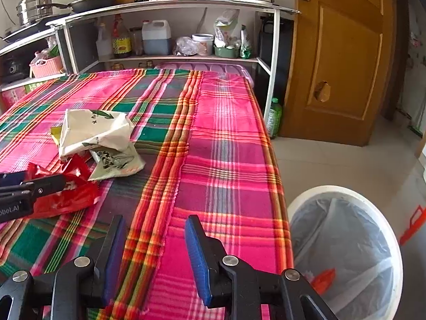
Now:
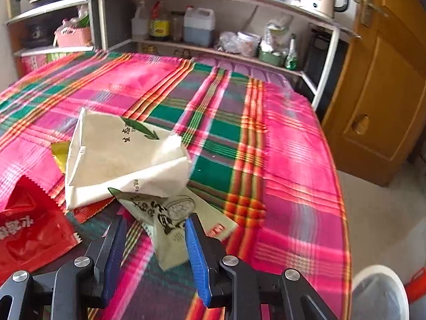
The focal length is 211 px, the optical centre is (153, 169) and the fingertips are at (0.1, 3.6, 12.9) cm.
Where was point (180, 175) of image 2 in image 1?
[125, 132]
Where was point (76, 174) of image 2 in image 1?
[65, 140]
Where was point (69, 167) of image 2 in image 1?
[61, 139]
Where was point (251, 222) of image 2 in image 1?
[178, 154]
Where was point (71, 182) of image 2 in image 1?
[62, 144]
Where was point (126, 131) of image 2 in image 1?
[94, 117]
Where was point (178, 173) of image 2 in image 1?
[124, 131]
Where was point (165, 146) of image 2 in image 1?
[117, 121]
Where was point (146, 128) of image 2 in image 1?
[105, 113]
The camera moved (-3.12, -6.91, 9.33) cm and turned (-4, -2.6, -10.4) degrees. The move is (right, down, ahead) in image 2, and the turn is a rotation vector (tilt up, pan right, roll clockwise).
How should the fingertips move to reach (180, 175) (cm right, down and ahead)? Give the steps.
Same point in image 1: (125, 132)
Lens distortion: small
Without the rotation = (125, 132) rotated by (4, 2.6, 10.4) degrees = (143, 113)
Disparity in y = 113 - 175 = -62 px
Pixels from centre = 113 - 169 = -56 px
Depth = (focal length * move down - pixels from centre * move ahead) / disparity = (211 * (-6.91) - (-56) * 9.33) / (-62) = (-1458.01 - (-522.48)) / (-62) = -935.53 / (-62) = 15.1 cm
Right of the camera = (x - centre x) * depth / focal length = (180 - 153) * 15.1 / 211 = 1.9 cm
Down from the camera = (y - centre y) * depth / focal length = (175 - 169) * 15.1 / 211 = 0.4 cm
From the fingertips = (right, down, depth) - fingertips = (1.9, 0.4, 15.1) - (0.1, 3.6, 12.9) = (1.8, -3.2, 2.2) cm
Is that point where the fingertips would close? no
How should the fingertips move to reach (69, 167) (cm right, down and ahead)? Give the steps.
Same point in image 1: (61, 139)
Lens distortion: too large to triangulate
Estimated depth ~ 13.8 cm
Right of the camera ~ -5.8 cm
Down from the camera ~ -0.1 cm
From the fingertips = (right, down, depth) - fingertips = (-5.8, -0.1, 13.8) - (0.1, 3.6, 12.9) = (-5.9, -3.7, 0.9) cm
Is that point where the fingertips would close? no
